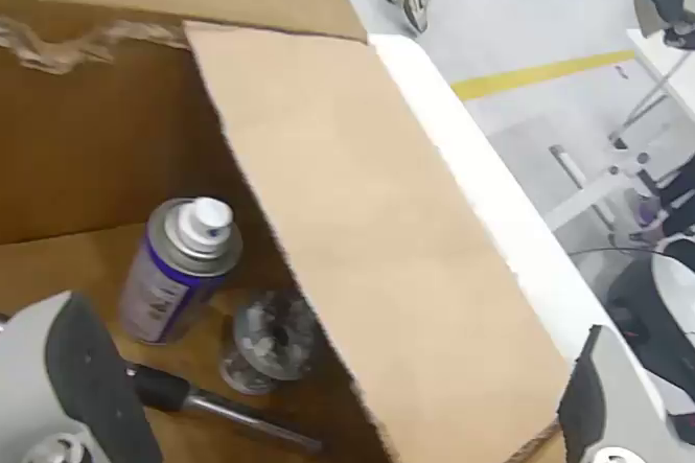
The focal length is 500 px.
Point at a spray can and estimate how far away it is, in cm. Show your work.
Location: (177, 271)
Opposite edges: (136, 255), (221, 285)
Span in the image = sqrt((221 - 136)^2 + (285 - 255)^2) = 90 px
Real span ≈ 4.3 cm
Depth = focal length * real span / span in the image = 500 * 4.3 / 90 = 23.9 cm
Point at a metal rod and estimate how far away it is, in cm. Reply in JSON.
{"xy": [250, 418], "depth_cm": 30.0}
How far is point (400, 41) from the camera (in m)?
0.660
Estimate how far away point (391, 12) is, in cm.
200.5
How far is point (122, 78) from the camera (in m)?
0.220
